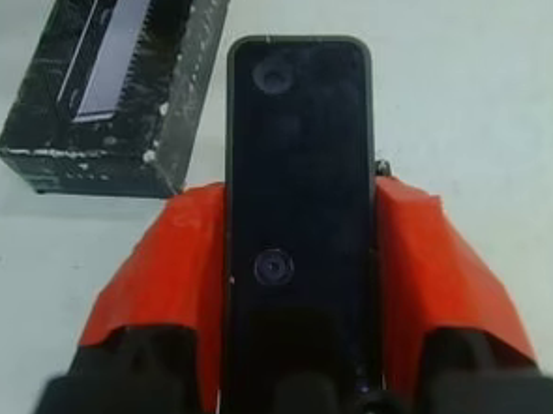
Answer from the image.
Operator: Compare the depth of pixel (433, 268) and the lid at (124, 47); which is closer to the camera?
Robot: Pixel (433, 268)
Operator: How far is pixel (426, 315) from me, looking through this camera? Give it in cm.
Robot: Approx. 7.7 cm
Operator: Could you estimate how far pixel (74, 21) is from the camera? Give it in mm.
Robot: Approx. 196 mm
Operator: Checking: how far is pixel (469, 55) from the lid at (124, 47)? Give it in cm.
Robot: Approx. 11.4 cm
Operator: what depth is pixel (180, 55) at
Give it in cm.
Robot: Approx. 18.0 cm
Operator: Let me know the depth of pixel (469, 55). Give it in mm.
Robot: Approx. 191 mm
